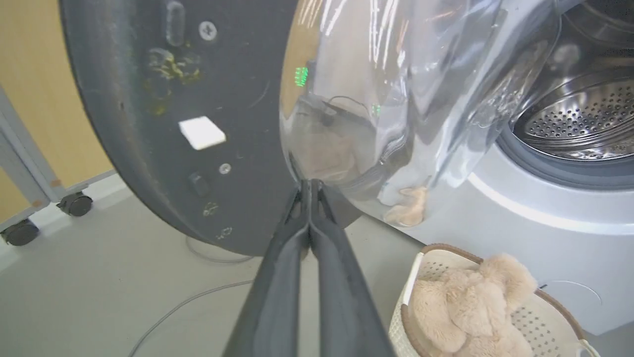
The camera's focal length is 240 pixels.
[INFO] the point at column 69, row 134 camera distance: 55 cm.
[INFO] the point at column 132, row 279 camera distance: 52 cm.
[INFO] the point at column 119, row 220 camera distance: 64 cm.
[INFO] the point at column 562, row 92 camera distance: 60 cm.
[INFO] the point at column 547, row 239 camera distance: 46 cm.
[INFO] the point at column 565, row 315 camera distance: 40 cm.
